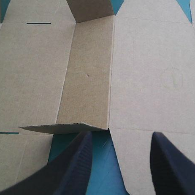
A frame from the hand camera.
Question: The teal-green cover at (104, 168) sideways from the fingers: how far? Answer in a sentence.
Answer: The sideways correction needed to align the end effector with the teal-green cover at (104, 168) is 1.0 inches to the left.

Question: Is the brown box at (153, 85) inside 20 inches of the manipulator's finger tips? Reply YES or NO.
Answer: YES.

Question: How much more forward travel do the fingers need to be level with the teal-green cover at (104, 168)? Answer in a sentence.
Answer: Moving straight along its axis, the tool tip reaches the level of the teal-green cover at (104, 168) after 6.5 inches.

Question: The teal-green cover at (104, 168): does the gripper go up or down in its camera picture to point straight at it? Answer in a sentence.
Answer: Pointing the TCP at the teal-green cover at (104, 168) means moving it in the image down.

